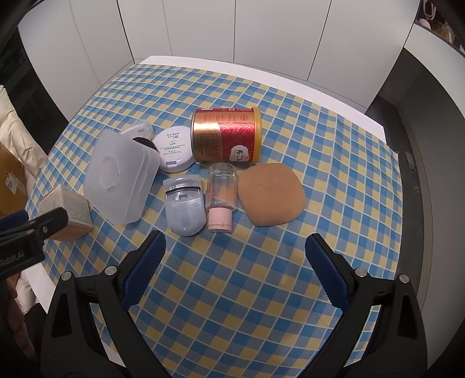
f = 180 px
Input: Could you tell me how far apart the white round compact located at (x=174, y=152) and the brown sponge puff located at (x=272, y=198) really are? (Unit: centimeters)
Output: 10.6 cm
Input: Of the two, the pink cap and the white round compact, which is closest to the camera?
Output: the pink cap
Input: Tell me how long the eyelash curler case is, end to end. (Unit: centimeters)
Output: 5.5 cm
